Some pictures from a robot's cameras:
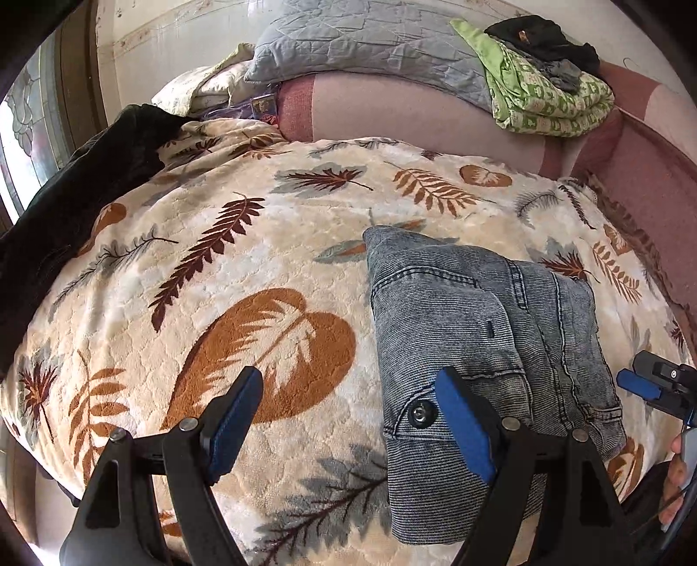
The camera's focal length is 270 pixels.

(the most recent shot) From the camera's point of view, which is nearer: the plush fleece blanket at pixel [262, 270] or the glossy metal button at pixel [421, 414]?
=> glossy metal button
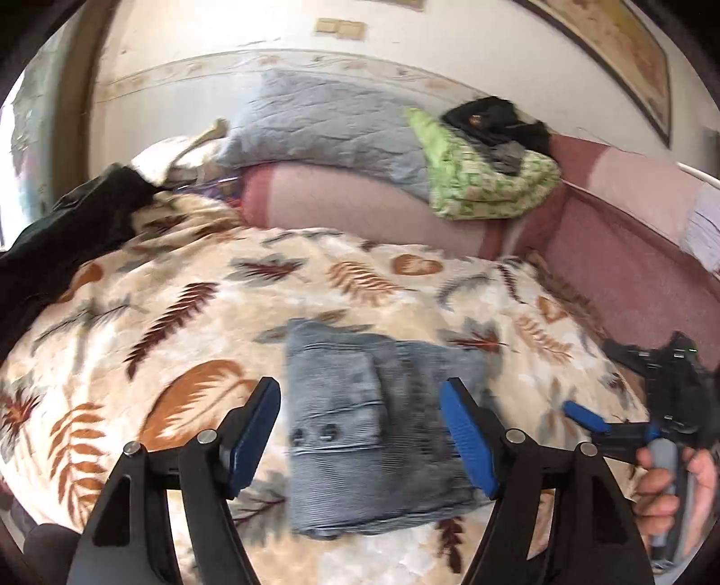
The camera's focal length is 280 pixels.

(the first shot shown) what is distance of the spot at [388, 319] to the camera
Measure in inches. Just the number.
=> 6
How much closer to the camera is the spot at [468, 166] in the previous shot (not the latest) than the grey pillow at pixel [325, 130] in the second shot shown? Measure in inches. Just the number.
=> 5
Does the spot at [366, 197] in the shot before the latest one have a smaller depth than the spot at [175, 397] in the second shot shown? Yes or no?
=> No.
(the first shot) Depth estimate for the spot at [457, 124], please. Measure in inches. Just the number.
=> 20
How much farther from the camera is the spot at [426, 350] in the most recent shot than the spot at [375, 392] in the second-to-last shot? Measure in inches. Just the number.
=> 5
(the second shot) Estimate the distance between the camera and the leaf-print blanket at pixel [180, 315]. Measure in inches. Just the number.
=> 13
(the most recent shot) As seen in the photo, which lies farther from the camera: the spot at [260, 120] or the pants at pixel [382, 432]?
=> spot at [260, 120]
